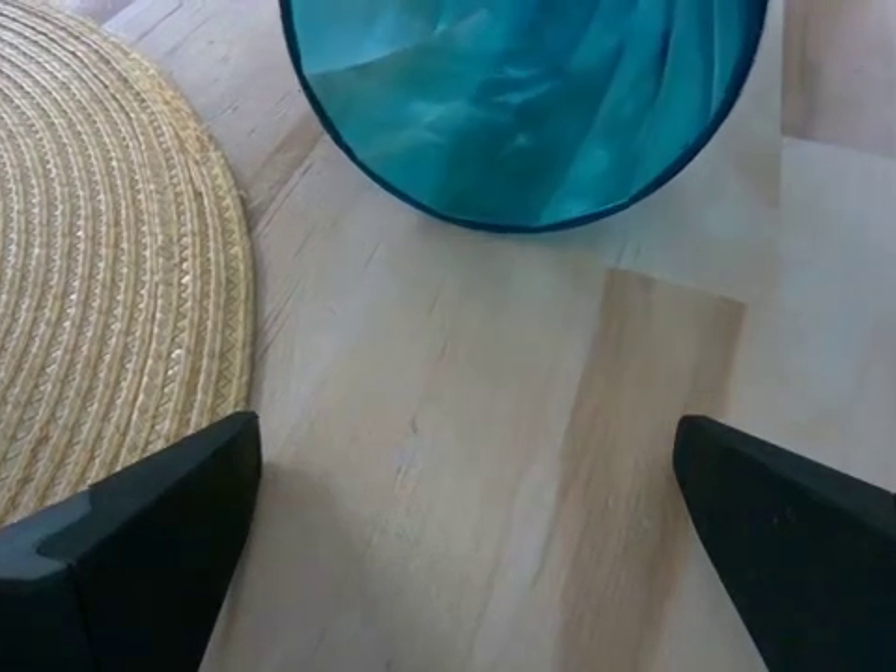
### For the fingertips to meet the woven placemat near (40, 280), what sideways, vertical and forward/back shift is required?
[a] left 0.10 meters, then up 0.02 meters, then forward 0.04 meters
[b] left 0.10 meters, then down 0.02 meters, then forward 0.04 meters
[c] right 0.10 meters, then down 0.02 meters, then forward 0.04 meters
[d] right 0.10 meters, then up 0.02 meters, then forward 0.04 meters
a

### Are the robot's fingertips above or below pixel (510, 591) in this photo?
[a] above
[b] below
a

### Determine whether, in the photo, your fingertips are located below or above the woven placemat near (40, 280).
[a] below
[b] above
a

